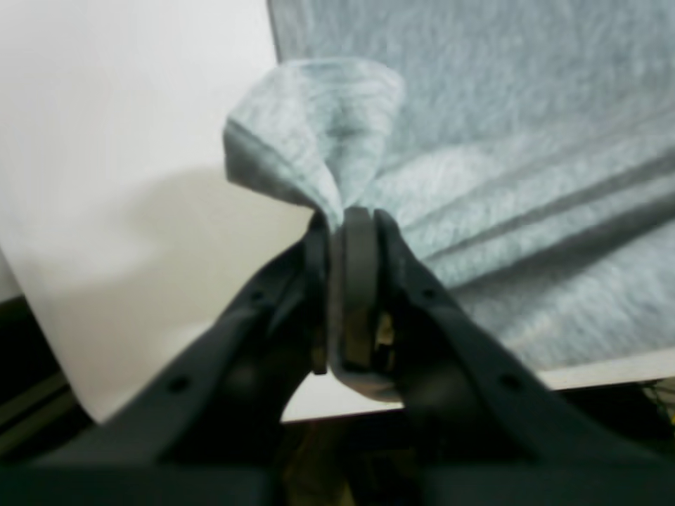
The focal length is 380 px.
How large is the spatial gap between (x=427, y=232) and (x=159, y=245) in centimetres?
20.4

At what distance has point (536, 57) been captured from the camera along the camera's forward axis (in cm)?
16.8

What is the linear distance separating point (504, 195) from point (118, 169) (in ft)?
0.863

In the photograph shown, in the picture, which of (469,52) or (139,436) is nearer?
(139,436)

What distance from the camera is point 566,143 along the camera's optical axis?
0.173 meters

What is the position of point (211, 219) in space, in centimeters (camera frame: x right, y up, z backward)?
(-8.6, 2.3, -26.4)

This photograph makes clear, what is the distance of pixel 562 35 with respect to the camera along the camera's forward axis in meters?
0.166

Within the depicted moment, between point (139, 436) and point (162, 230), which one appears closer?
point (139, 436)

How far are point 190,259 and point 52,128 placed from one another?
150 mm

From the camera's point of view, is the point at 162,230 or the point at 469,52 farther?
the point at 162,230

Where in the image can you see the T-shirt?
(313, 140)

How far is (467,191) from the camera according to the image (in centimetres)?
18.4

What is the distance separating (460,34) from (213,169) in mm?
164

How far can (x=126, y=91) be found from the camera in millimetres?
262

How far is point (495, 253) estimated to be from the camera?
185 mm

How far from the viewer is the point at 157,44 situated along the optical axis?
9.54 inches

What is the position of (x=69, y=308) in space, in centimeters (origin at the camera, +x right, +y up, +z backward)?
(-24.0, -5.0, -34.8)

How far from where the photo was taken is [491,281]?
18.8 centimetres
